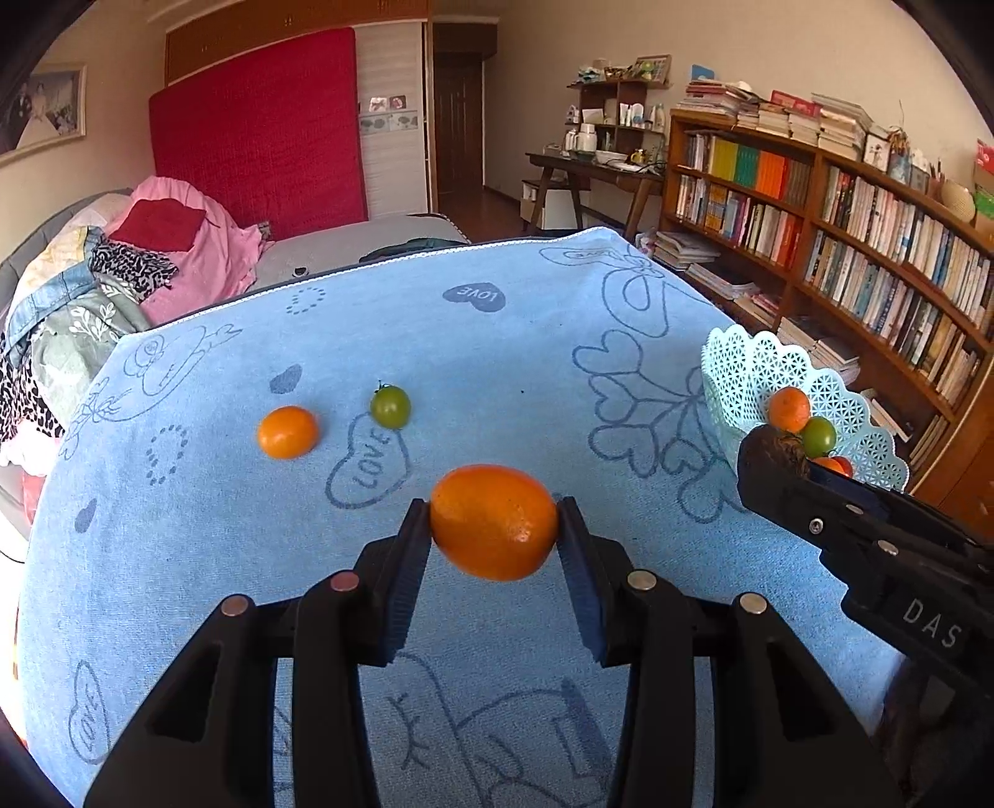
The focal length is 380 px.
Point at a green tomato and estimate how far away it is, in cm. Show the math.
Location: (390, 406)
Endpoints: (385, 428), (395, 386)
Span in the image = sqrt((395 - 385)**2 + (428 - 386)**2) = 43 px
Physical span ~ 3.0 cm
Depth = focal length * physical span / span in the image = 380 * 3.0 / 43 = 26.5 cm
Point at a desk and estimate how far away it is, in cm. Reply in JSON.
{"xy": [591, 168], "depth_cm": 171.2}
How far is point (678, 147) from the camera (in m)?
1.359
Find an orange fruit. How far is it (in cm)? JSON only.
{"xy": [494, 519], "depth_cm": 10.6}
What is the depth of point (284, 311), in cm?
39.7
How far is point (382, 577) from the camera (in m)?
0.080
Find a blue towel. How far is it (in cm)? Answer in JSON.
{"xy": [497, 348], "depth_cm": 33.7}
